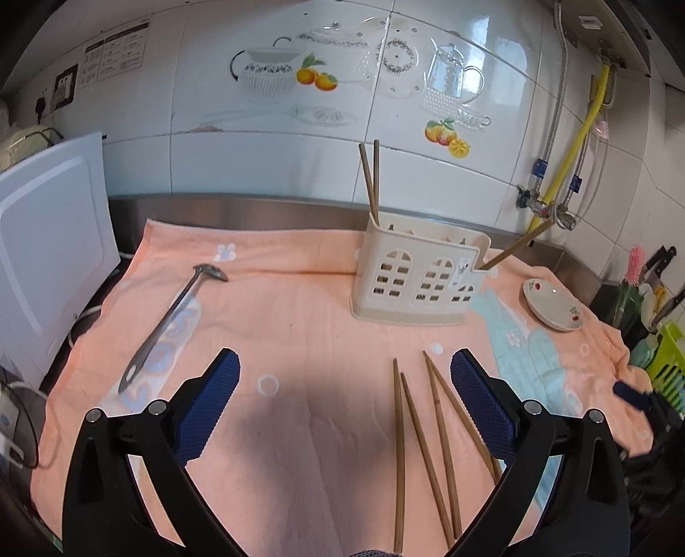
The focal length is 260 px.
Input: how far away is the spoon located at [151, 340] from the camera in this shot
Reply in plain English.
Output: The spoon located at [151, 340] appears at a camera distance of 24.9 cm.
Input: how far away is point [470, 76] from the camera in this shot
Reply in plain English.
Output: Point [470, 76] appears at a camera distance of 32.6 cm.
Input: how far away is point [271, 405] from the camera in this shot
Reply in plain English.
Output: Point [271, 405] appears at a camera distance of 24.0 cm.
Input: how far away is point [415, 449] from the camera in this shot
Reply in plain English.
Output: Point [415, 449] appears at a camera distance of 22.3 cm.
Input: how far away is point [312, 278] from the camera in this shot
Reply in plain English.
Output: Point [312, 278] appears at a camera distance of 43.3 cm.
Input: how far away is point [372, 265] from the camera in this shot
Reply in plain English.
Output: Point [372, 265] appears at a camera distance of 33.1 cm.
